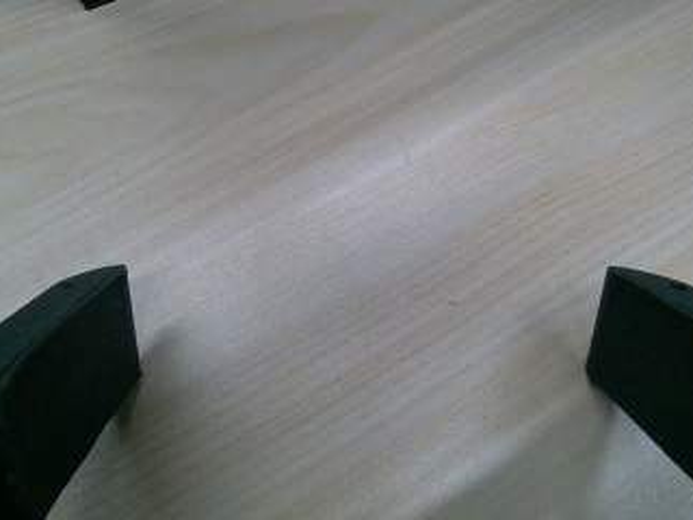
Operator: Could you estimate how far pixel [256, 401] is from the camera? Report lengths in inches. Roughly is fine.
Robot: 4
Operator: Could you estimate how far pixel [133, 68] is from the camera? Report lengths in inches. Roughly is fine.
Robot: 6
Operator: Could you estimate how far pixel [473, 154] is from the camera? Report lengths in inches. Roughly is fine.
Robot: 5
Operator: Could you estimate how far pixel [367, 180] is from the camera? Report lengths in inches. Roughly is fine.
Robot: 5
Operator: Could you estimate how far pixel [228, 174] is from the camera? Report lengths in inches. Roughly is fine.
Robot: 5
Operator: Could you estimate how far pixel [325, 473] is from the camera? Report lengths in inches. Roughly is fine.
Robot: 4
